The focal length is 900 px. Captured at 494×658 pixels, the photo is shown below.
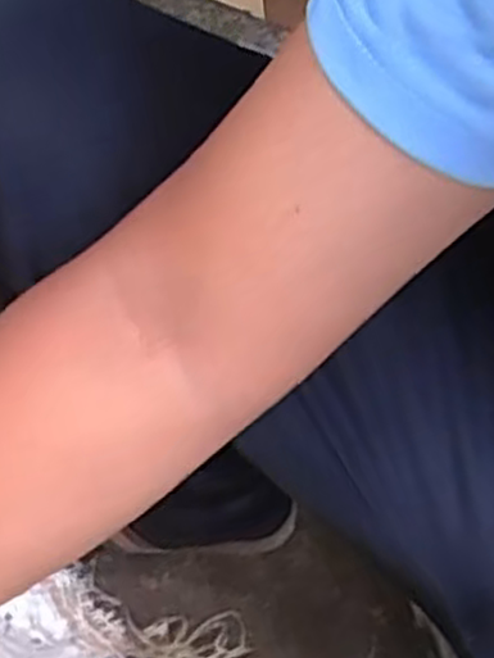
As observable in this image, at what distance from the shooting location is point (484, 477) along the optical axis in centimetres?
43.9

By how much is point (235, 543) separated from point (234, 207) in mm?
498

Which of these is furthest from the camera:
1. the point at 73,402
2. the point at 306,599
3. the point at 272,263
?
the point at 306,599

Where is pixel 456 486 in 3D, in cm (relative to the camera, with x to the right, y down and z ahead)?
(9.5, 7.1, 44.0)

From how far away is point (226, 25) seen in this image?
105.9cm

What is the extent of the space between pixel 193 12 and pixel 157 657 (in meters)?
0.722

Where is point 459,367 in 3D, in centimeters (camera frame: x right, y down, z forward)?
(9.9, 1.7, 44.1)

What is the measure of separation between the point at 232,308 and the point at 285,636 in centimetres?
48.0

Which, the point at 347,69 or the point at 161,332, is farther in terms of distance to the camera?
the point at 161,332

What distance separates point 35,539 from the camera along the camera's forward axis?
1.214 feet

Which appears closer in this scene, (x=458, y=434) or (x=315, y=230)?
(x=315, y=230)

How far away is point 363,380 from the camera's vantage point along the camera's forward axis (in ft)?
1.458

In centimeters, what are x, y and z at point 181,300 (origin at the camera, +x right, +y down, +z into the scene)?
(-2.4, -1.1, 32.9)

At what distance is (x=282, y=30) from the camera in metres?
1.035

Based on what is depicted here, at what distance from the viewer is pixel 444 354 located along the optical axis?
0.440 meters

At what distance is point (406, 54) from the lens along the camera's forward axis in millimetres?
267

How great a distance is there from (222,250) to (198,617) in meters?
0.494

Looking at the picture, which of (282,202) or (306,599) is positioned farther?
(306,599)

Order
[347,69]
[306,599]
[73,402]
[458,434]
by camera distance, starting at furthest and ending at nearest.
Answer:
1. [306,599]
2. [458,434]
3. [73,402]
4. [347,69]

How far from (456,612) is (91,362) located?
0.712 ft

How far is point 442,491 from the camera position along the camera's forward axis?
0.440 metres

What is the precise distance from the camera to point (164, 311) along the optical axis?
1.096 ft

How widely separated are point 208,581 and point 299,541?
0.081 m
